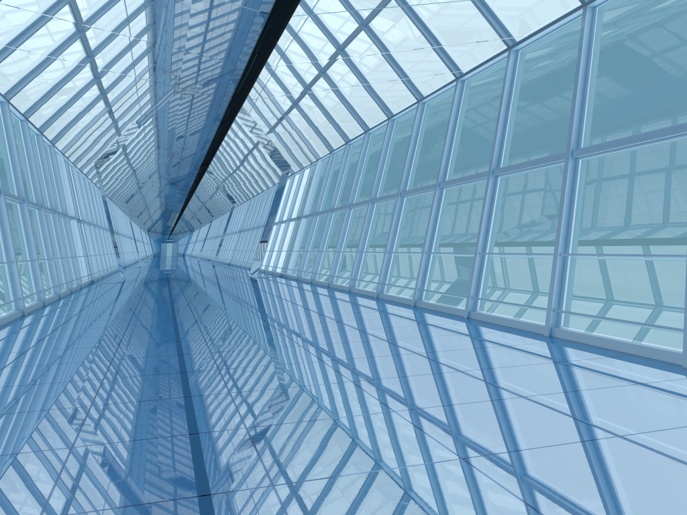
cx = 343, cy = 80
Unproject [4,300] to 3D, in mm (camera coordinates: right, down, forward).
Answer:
(-12008, 7799, 20112)

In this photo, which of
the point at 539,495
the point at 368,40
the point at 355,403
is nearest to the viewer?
the point at 539,495

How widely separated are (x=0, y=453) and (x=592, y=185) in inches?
1801

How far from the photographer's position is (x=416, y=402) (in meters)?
4.11

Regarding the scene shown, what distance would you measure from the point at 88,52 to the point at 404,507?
7781 millimetres

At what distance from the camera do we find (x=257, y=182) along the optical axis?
2744cm

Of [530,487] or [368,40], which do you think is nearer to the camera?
[530,487]

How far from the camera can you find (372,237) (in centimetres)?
3124

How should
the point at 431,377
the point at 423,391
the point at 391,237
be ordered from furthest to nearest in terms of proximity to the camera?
the point at 391,237 > the point at 431,377 > the point at 423,391

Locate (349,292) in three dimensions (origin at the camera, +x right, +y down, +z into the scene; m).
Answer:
(0.14, 5.22, 14.01)

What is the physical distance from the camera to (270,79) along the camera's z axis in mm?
8832

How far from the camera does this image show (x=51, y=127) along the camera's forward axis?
1551cm

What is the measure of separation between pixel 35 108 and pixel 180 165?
5741 mm

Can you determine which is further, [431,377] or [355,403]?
[431,377]

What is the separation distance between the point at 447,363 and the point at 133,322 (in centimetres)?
567

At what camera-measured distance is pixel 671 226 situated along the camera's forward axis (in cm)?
4503

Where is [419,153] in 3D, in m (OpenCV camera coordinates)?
(4.84, 4.66, 36.10)

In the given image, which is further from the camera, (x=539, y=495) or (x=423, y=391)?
(x=423, y=391)

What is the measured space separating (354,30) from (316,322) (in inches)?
176

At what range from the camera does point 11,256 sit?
34.7ft

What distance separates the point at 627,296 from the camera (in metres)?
41.9

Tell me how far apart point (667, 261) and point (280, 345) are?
46728 millimetres

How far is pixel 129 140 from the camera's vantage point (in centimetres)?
1535
